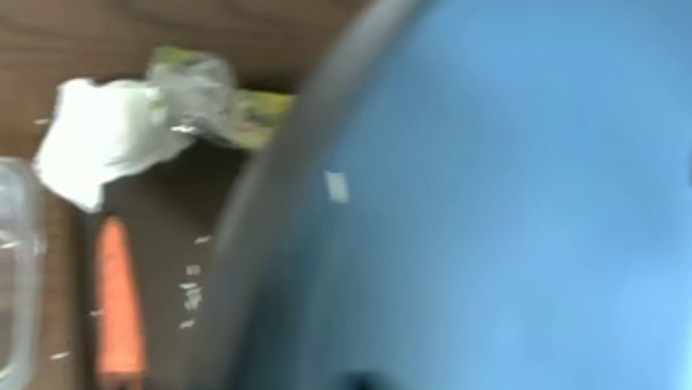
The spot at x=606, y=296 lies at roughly 18.0cm from the camera.
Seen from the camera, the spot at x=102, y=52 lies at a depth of 47.0cm.
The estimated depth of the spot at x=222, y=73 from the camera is 44.8cm.
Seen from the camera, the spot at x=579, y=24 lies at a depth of 14.7cm.
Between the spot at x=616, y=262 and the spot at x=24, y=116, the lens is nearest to the spot at x=616, y=262.
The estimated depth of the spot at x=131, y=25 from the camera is 48.7cm.
